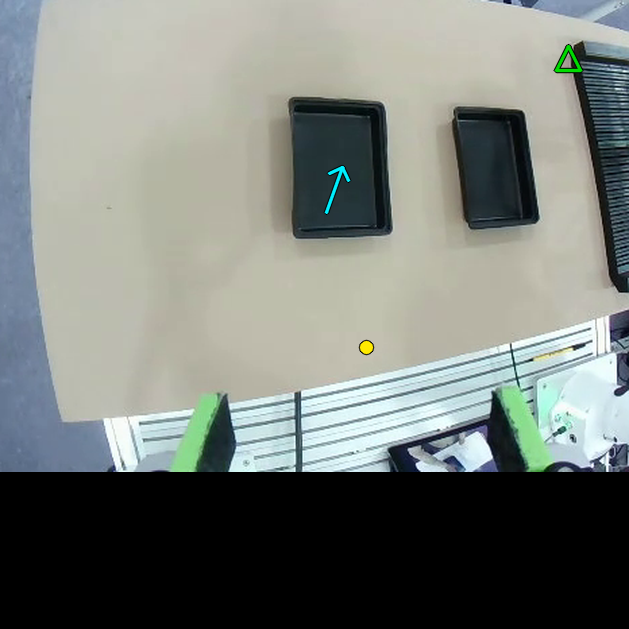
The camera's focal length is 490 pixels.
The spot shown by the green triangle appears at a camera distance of 0.800 m.
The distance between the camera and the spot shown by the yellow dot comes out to 0.673 m.
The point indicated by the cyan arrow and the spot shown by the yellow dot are 0.256 m apart.
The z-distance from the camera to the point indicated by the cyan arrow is 0.676 m.
